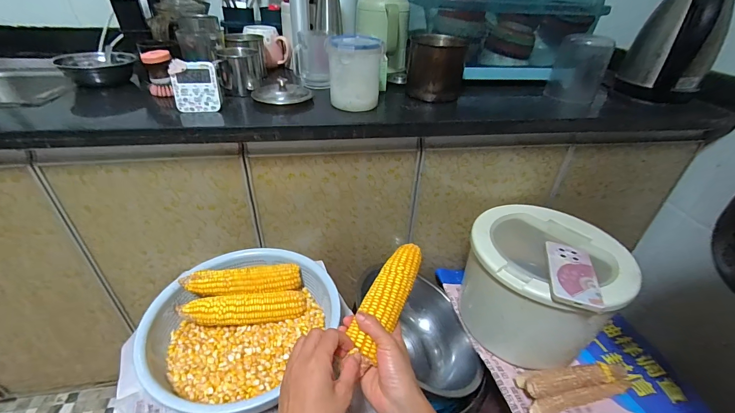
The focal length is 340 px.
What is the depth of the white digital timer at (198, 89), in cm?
59.2
